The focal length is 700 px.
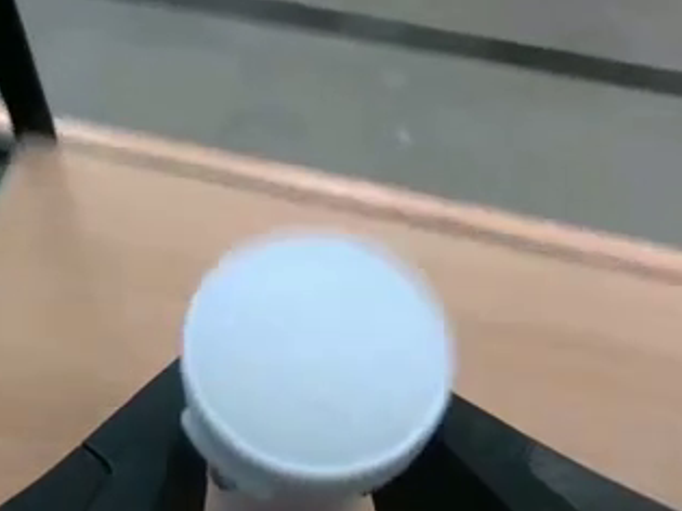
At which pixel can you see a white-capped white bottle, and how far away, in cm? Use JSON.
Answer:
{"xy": [317, 358], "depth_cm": 7.5}

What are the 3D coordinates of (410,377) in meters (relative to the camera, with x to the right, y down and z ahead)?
(0.007, 0.013, 0.074)

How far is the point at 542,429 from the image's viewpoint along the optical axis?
0.444ft

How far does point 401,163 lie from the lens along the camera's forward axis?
1.34m

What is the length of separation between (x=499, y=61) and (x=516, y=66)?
0.04 metres

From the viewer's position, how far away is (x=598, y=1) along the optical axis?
165.2 cm

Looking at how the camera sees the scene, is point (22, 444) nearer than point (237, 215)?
Yes

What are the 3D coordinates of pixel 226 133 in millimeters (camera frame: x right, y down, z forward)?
(-220, -231, 1327)

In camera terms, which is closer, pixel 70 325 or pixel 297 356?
pixel 297 356

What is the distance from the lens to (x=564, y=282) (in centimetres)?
15.4

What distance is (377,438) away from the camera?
7.1 centimetres

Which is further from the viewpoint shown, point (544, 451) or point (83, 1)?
point (83, 1)

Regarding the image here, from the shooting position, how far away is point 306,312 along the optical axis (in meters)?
0.08

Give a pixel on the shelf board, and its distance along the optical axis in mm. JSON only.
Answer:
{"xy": [42, 321], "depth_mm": 133}

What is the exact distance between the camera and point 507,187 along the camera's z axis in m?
1.33

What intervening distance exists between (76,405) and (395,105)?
134.2 cm

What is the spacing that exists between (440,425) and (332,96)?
1372 mm

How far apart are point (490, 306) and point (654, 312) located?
0.03 m

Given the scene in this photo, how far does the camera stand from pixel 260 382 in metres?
0.07
